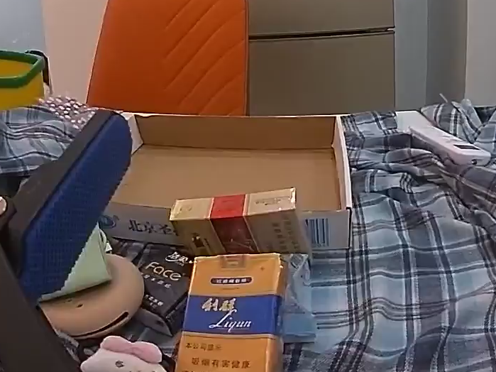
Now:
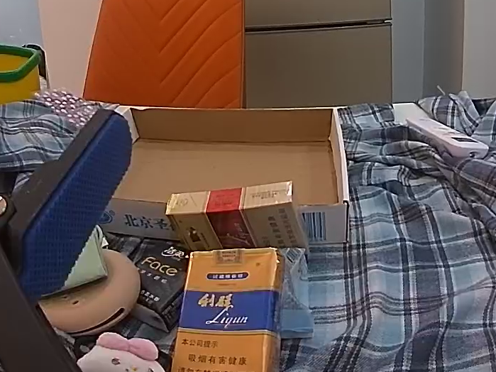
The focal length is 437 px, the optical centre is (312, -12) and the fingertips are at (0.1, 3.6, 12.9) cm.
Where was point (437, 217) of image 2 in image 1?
[439, 224]
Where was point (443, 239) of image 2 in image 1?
[445, 245]
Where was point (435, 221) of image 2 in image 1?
[437, 228]
